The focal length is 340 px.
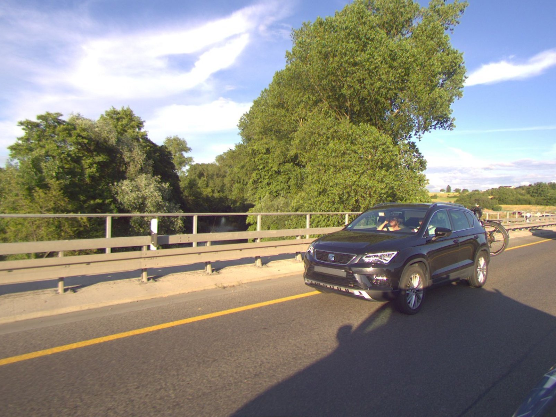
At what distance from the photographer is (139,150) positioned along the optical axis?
44301mm

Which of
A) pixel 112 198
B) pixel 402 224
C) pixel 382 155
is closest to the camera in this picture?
pixel 402 224

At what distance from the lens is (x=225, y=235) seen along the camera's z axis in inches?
295

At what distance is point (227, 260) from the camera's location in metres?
8.52

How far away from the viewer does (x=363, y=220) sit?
654 centimetres

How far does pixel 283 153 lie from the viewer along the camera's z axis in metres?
53.3

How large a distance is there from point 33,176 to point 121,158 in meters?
12.6

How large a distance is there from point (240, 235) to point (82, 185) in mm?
38383

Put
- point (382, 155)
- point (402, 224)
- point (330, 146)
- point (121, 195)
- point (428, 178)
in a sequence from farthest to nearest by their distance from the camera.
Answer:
point (121, 195) → point (428, 178) → point (330, 146) → point (382, 155) → point (402, 224)

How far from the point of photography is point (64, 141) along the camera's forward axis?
42.0 meters

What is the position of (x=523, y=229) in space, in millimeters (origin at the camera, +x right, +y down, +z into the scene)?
(15447, 1275, 21633)

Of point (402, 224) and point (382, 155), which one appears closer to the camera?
point (402, 224)

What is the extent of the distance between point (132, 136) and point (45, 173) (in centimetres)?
1851

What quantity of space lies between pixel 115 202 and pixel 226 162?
112ft

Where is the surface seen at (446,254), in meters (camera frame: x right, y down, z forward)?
(2.73, 0.72, 5.58)

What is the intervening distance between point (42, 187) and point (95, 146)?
33.8 ft

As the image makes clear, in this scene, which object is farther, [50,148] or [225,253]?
[50,148]

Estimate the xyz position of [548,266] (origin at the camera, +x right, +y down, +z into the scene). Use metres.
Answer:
(6.95, 1.43, 8.87)

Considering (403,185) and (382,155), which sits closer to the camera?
(382,155)

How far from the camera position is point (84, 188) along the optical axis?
3995cm

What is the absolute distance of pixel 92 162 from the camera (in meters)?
40.9

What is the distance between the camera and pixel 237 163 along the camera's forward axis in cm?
7485

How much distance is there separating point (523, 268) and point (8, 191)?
44.1m
